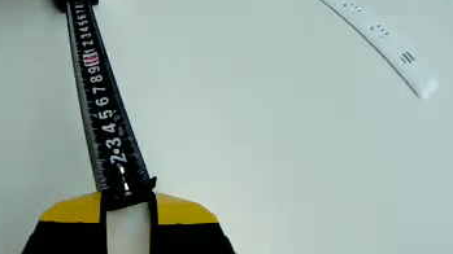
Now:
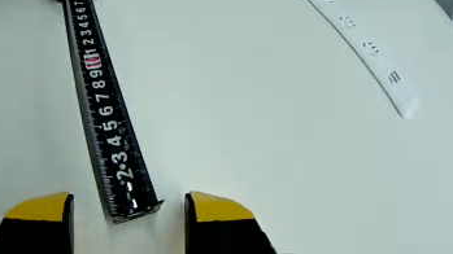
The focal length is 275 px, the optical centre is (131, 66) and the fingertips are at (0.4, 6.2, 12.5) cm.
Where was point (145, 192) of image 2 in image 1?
[138, 174]
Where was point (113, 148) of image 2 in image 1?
[107, 134]
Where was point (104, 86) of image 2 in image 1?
[101, 80]
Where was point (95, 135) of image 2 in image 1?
[90, 122]
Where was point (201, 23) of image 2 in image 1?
[199, 21]
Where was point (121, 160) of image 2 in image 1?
[115, 145]
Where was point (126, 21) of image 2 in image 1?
[129, 28]
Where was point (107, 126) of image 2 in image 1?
[102, 115]
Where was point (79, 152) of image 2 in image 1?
[78, 140]
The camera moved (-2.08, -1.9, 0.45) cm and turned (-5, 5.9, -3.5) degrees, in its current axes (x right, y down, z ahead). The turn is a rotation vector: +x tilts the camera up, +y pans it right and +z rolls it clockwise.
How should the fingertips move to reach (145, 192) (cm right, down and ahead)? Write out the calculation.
In image 1: (138, 174)
Lens distortion: noticeable, but triangulation still works here
Without the rotation = (138, 174) rotated by (5, -5.9, 3.5) degrees = (104, 147)
Disparity in y = 147 - 192 = -45 px
Pixels from centre = 147 - 66 = 81 px
Depth = (focal length · move down - pixels from centre · move ahead) / disparity = (275 · (-1.9) - 81 · 0.45) / (-45) = (-522.5 - 36.45) / (-45) = -558.95 / (-45) = 12.4 cm
Right of the camera ≈ 0.7 cm
Down from the camera ≈ 6.1 cm
Offset = (right, down, depth) - fingertips = (0.7, 6.1, 12.4) - (0.4, 6.2, 12.5) = (0.3, -0.1, -0.1) cm
Is that point where the fingertips would close? yes
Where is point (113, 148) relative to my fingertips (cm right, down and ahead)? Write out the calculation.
In image 1: (107, 134)
Lens distortion: small
Without the rotation = (107, 134) rotated by (5, -5.9, 3.5) degrees = (75, 107)
Disparity in y = 107 - 148 = -41 px
Pixels from centre = 107 - 66 = 41 px
Depth = (focal length · move down - pixels from centre · move ahead) / disparity = (275 · (-1.9) - 41 · 0.45) / (-41) = (-522.5 - 18.45) / (-41) = -540.95 / (-41) = 13.2 cm
Right of the camera ≈ -0.9 cm
Down from the camera ≈ 4.1 cm
Offset = (right, down, depth) - fingertips = (-0.9, 4.1, 13.2) - (0.4, 6.2, 12.5) = (-1.3, -2.1, 0.7) cm
Is that point where the fingertips would close? no
